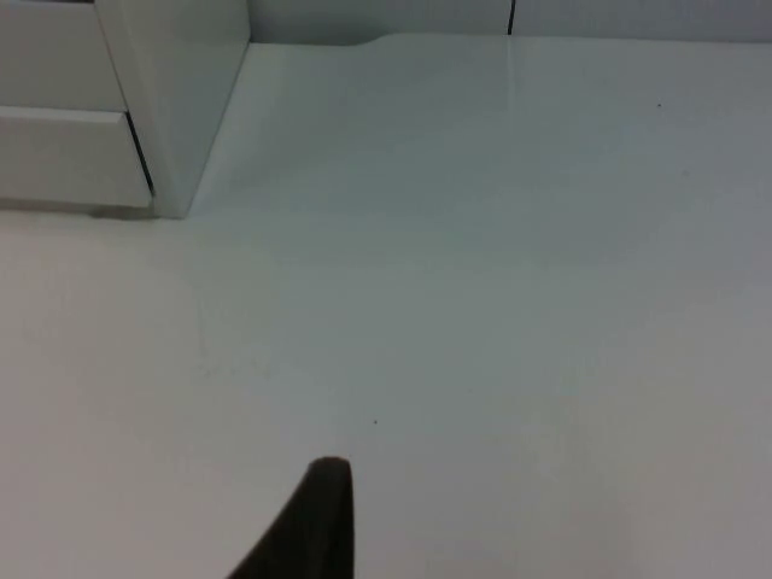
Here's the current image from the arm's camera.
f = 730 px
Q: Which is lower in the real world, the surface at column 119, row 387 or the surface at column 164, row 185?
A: surface at column 119, row 387
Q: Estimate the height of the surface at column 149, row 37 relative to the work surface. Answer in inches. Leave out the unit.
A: 5.4
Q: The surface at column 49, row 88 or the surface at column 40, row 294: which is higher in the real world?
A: surface at column 49, row 88
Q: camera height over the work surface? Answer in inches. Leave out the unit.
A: 15.1
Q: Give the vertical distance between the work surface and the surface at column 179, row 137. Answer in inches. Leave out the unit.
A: 2.3
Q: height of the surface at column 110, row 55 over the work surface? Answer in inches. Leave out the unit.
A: 5.6
